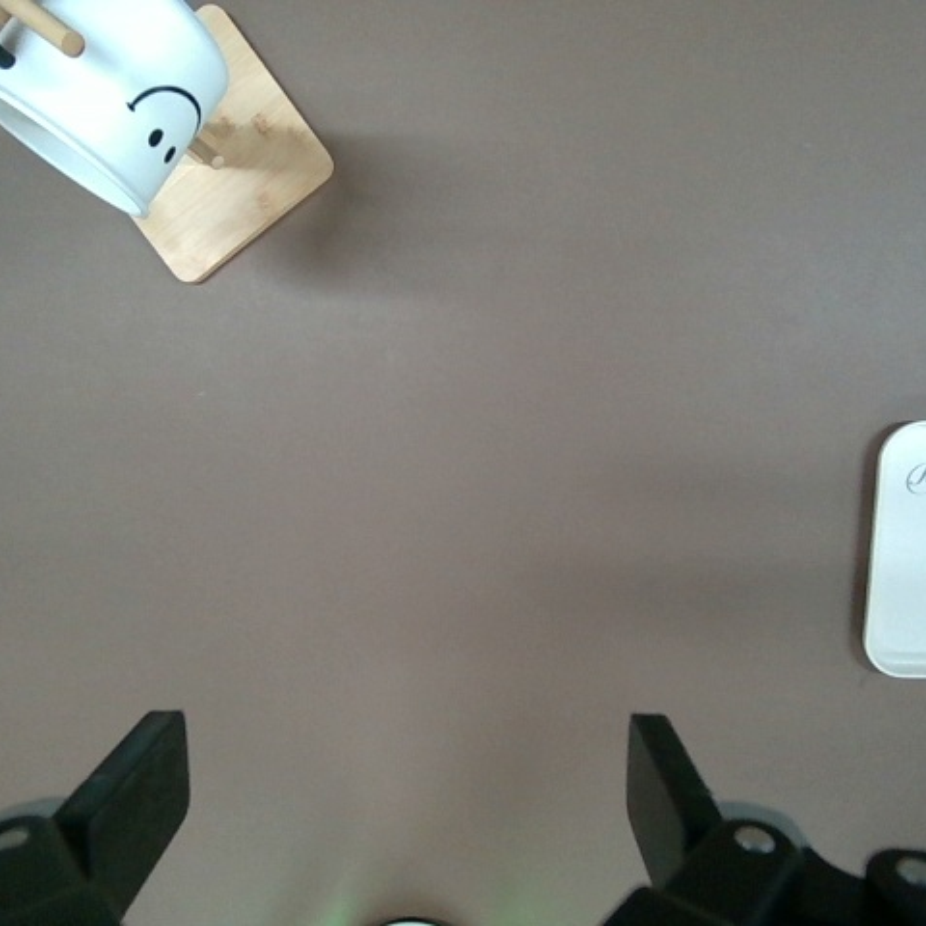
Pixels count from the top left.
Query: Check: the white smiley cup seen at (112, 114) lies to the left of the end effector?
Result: Yes
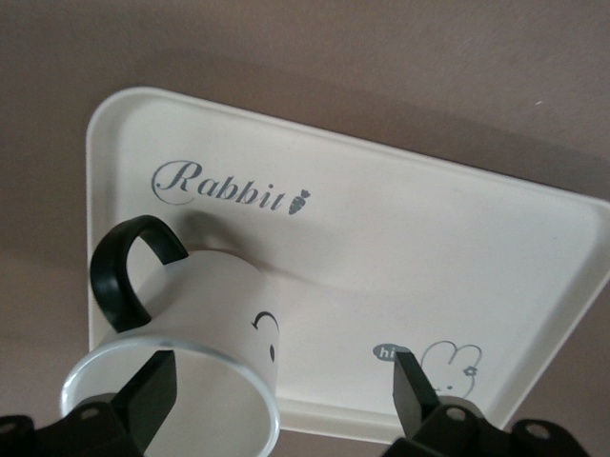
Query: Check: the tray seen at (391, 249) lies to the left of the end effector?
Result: No
